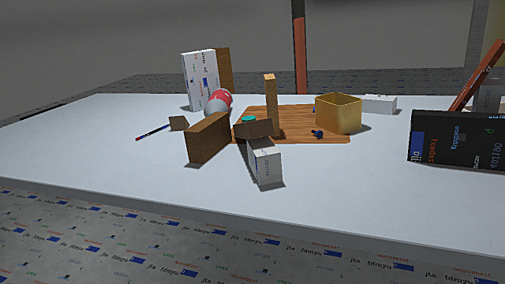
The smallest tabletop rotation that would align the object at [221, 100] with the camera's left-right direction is 88°.
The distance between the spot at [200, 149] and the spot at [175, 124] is 10.1 inches.
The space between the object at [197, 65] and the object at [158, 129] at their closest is 4.4 inches.
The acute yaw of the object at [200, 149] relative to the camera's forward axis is 28°.
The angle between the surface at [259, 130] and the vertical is 20°.
